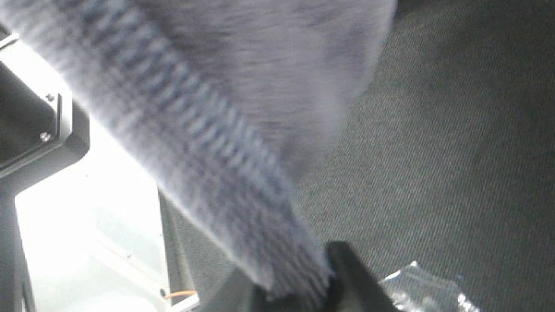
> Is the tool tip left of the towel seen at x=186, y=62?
no
